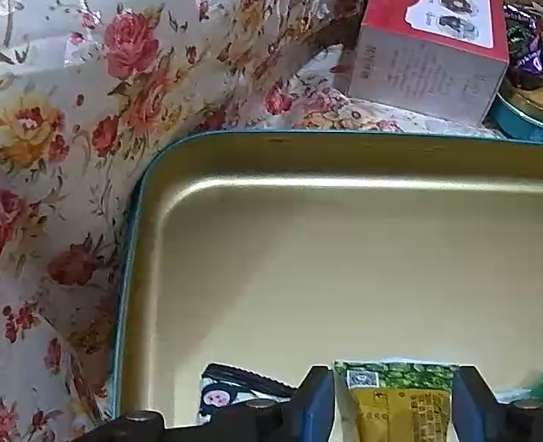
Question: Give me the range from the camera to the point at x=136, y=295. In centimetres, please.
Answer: Its depth is about 23.5 cm.

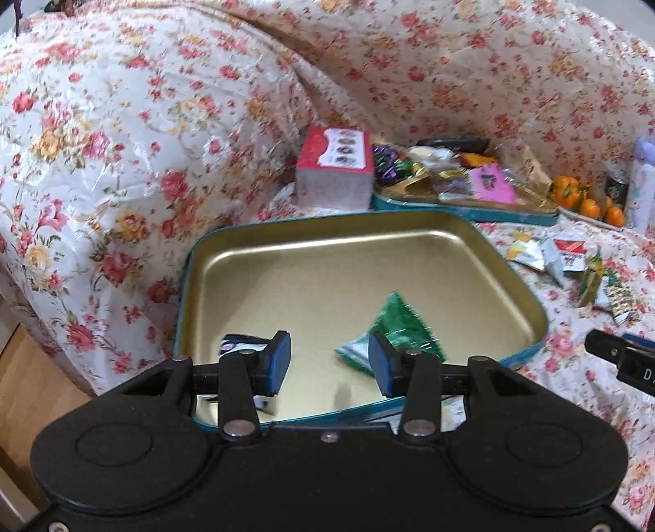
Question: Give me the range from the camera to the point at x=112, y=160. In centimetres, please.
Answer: Its depth is about 17.6 cm.

